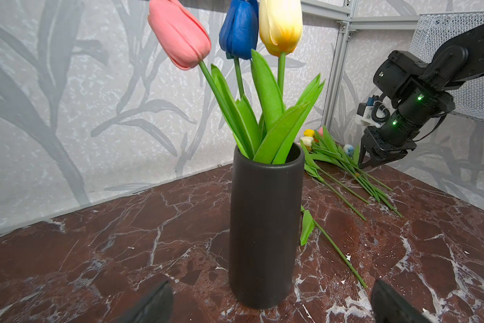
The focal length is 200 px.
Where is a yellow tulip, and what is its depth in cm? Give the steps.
Location: (279, 12)
Opposite edges: (259, 28), (302, 28)
Apparent size = 302 - 259 = 43 px
Real size ≈ 3.4 cm
Depth = focal length × real size / apparent size = 200 × 3.4 / 43 = 15.8 cm
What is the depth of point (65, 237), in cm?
35.9
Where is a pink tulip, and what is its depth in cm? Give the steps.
Location: (180, 32)
Opposite edges: (159, 42), (195, 17)
Apparent size = √((195 - 159)² + (42 - 17)²) = 44 px
Real size ≈ 3.3 cm
Depth = focal length × real size / apparent size = 200 × 3.3 / 44 = 15.0 cm
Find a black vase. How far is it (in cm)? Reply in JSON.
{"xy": [267, 185], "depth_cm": 18.7}
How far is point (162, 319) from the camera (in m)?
0.086
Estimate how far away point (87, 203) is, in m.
0.453
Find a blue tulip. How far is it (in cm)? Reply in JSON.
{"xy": [240, 30], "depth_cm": 16.7}
